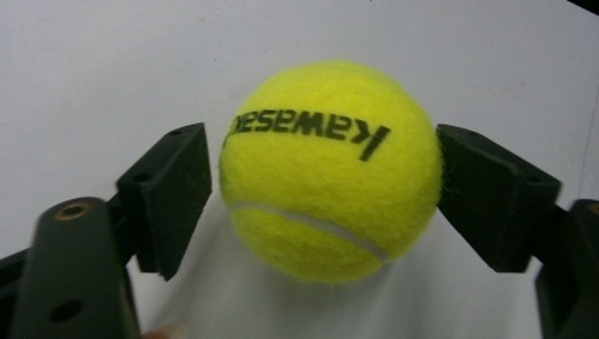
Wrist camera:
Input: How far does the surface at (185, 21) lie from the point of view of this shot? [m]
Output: 0.161 metres
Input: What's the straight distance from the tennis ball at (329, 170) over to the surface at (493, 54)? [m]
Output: 0.186 metres
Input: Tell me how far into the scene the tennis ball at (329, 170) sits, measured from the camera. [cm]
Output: 6.6 centimetres
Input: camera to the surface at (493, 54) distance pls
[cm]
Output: 19.2 centimetres
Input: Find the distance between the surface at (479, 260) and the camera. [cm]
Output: 13.0 centimetres
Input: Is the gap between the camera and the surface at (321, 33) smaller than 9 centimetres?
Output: no
